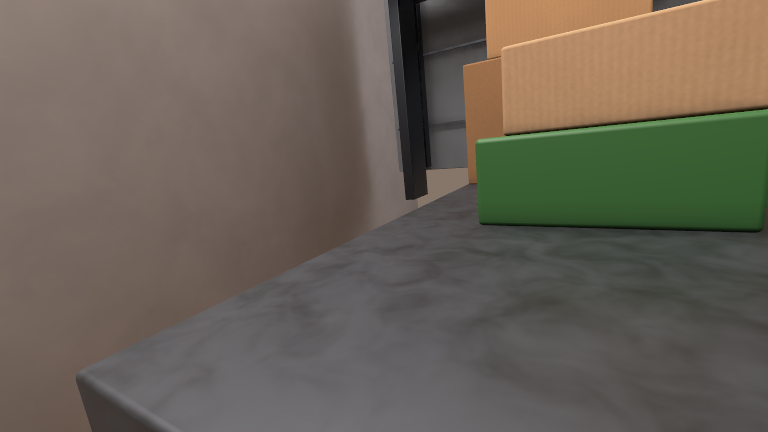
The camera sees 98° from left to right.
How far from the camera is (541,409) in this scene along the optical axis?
0.175 meters

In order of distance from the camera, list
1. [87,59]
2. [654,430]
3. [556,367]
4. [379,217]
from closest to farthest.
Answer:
[654,430]
[556,367]
[87,59]
[379,217]

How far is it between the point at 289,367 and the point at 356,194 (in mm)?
1724

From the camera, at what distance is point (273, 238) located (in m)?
1.425

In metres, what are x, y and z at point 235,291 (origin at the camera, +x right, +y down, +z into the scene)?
(-0.562, 0.286, 1.273)

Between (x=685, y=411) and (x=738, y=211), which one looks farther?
(x=738, y=211)

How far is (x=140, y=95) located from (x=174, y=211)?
355 millimetres

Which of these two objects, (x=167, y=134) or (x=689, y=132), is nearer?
(x=689, y=132)

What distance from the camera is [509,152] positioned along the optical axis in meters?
0.504

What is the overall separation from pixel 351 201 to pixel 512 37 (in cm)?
118.0

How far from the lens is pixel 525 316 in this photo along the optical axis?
265mm

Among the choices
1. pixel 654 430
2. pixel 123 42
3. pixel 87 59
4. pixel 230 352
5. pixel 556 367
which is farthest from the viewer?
pixel 123 42

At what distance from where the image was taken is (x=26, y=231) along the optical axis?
79.4cm

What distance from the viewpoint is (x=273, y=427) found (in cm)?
18.1

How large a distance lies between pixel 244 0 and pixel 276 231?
2.978 ft

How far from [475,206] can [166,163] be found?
3.128 feet

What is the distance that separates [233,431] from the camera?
0.181m

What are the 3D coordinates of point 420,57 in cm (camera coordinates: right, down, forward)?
(18.3, -79.5, 168.7)

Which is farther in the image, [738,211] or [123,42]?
[123,42]

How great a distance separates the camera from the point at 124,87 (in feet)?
3.144

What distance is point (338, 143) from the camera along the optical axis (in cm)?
179.0

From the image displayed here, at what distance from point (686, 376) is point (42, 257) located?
3.878 feet

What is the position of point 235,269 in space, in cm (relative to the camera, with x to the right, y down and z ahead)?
(-56.2, 20.2, 127.2)
